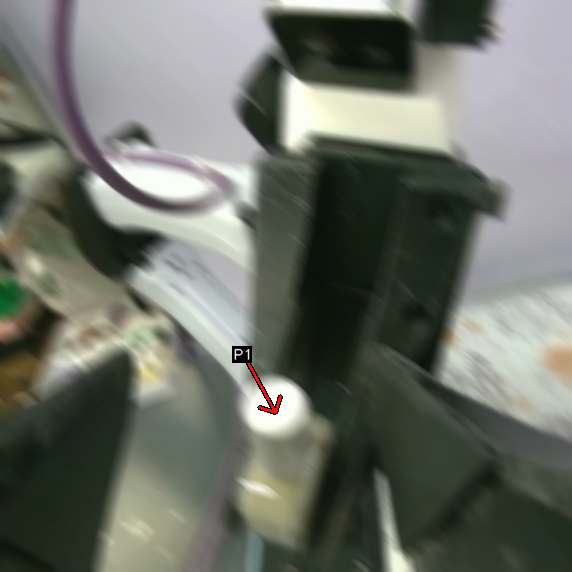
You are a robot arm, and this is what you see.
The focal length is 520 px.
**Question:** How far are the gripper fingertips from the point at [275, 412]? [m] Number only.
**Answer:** 0.027

